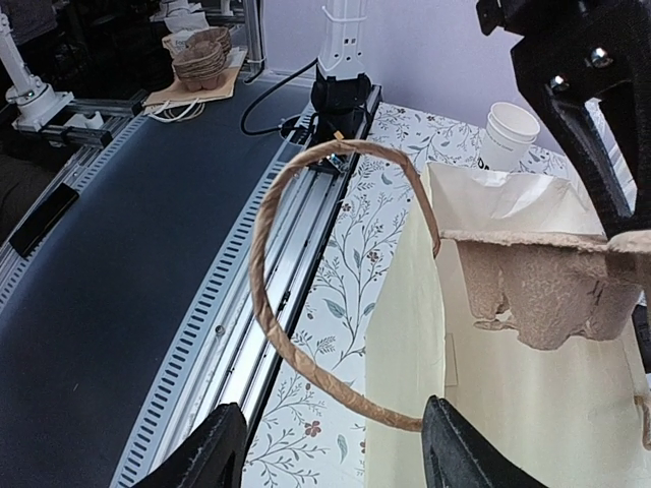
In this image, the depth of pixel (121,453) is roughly 11.9 in.
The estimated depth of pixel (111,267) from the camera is 17.6 in.
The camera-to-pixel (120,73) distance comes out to 96.6 in.
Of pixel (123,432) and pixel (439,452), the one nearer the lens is pixel (439,452).
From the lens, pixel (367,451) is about 12.4 in away.
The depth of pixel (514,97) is 25.1 in.
